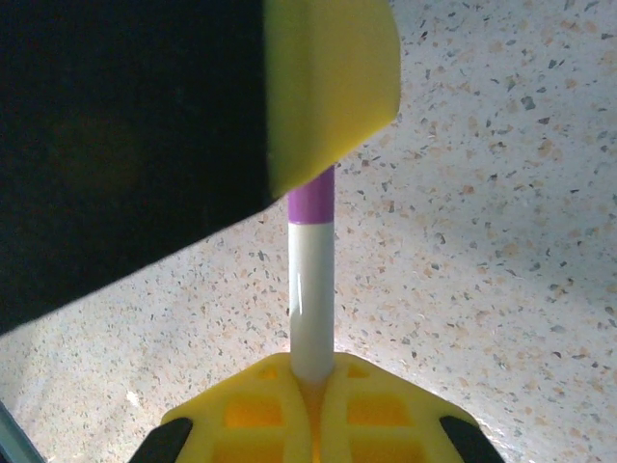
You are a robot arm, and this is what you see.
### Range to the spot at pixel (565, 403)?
4.7 inches

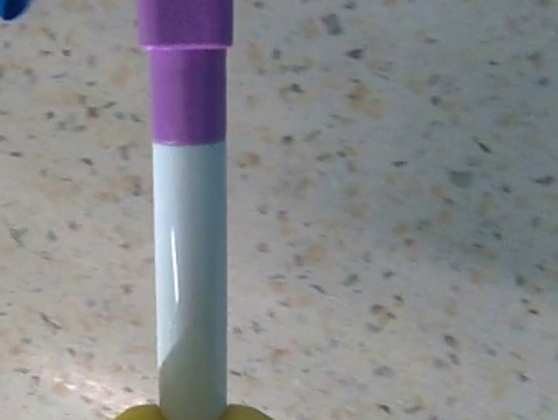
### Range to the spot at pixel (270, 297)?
5.7 inches

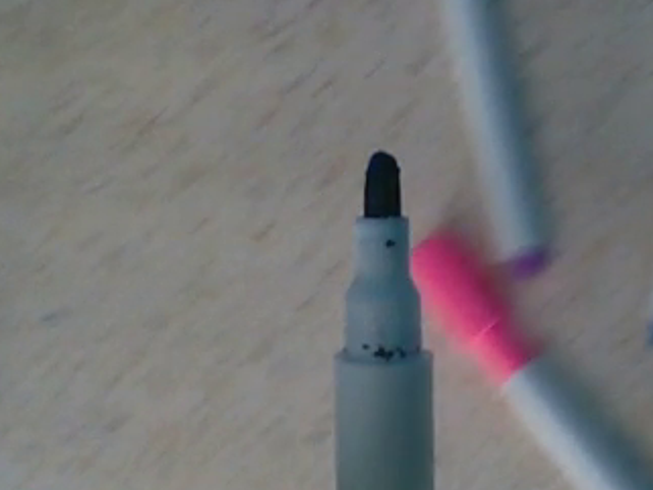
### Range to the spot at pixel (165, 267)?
8.9 inches

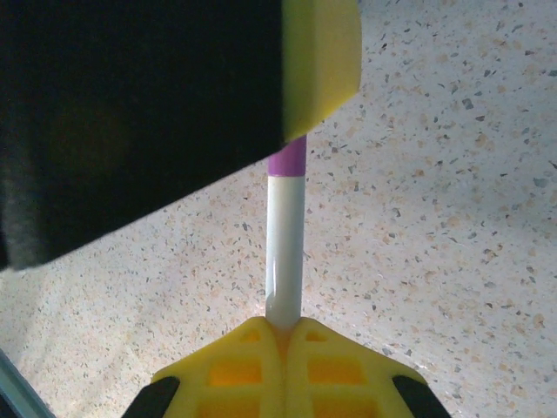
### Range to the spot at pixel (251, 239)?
7.6 inches

